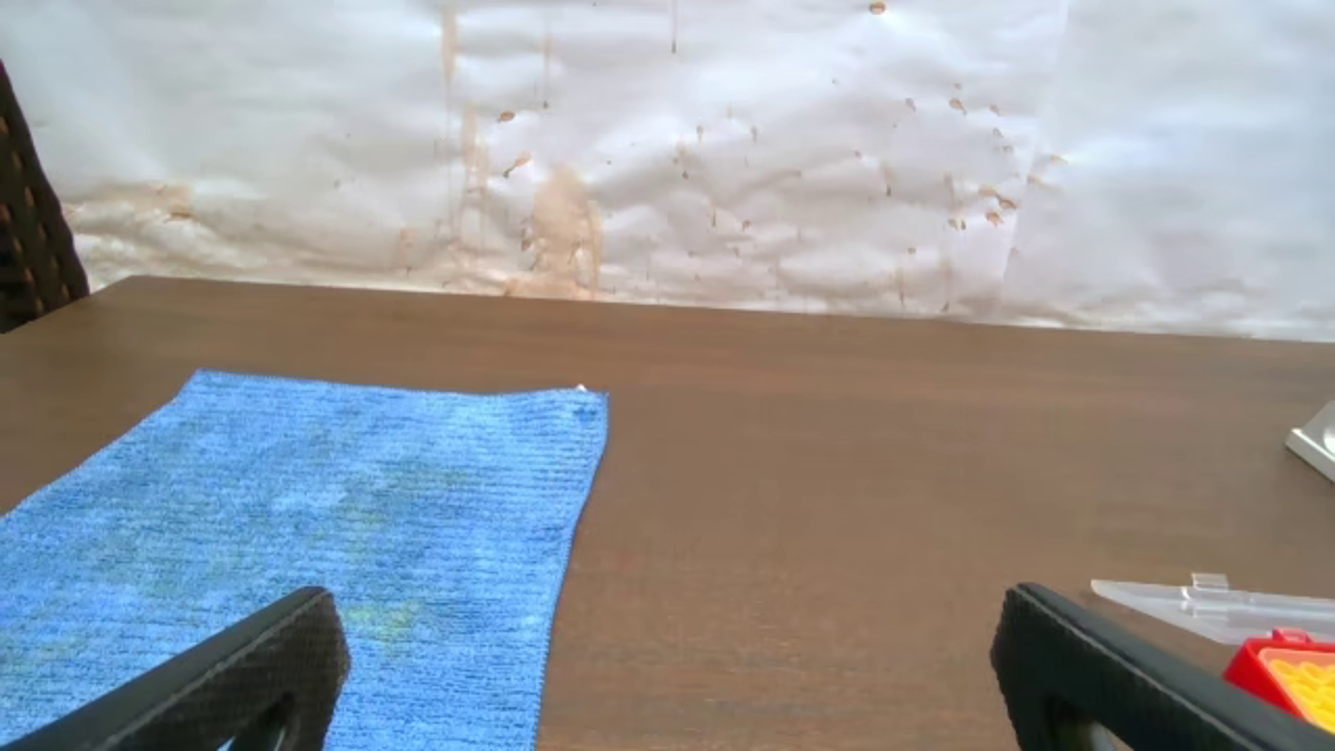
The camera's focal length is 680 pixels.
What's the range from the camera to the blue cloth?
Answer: around 0.357 meters
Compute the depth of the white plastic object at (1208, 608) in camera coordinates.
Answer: around 0.321 meters
